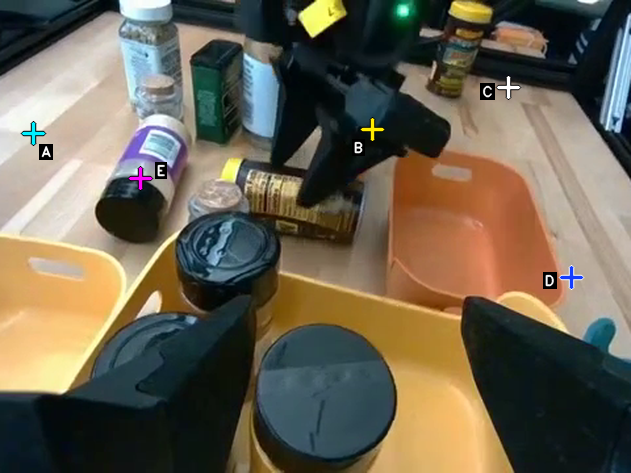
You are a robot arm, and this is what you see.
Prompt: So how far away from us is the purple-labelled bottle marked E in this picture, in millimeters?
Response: 298 mm

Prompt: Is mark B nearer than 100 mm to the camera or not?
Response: no

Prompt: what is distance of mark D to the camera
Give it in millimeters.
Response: 348 mm

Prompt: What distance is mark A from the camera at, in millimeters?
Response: 394 mm

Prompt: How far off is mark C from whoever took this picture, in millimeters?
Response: 621 mm

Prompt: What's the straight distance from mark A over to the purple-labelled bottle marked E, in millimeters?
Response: 180 mm

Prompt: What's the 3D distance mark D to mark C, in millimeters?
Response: 377 mm

